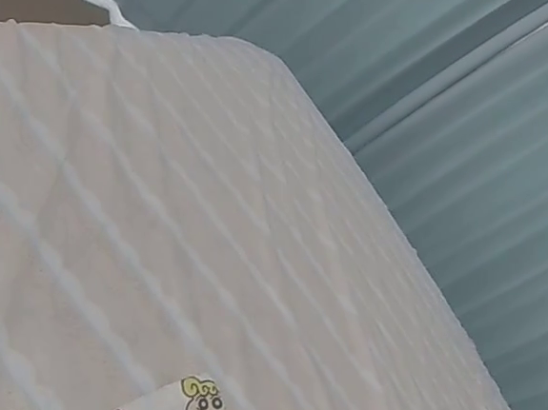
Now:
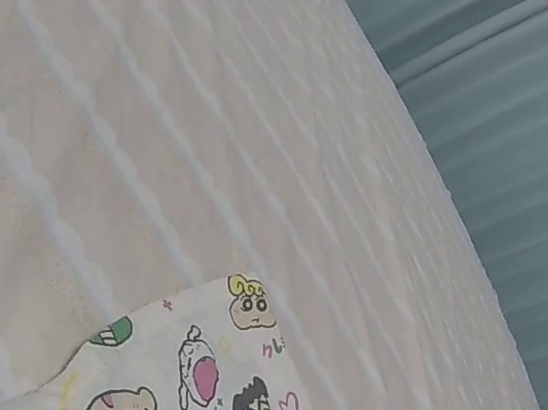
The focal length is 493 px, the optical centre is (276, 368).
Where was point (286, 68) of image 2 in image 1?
[234, 158]
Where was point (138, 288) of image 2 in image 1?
[90, 403]
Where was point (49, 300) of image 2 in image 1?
out of view
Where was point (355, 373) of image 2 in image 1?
out of view
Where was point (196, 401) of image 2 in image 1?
out of view
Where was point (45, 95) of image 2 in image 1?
out of view
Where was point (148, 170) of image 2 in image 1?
[95, 287]
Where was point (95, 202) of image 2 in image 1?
[44, 326]
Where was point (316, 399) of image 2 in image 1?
out of view
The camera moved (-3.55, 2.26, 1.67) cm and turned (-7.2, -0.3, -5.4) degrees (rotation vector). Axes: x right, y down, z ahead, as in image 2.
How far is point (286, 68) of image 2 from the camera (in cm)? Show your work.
Match in image 1: (234, 158)
Lens distortion: too large to triangulate
Depth by eye ~ 57.0 cm
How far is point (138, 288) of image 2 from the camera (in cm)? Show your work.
Match in image 1: (90, 403)
Lens distortion: too large to triangulate
Depth by eye ~ 29.4 cm
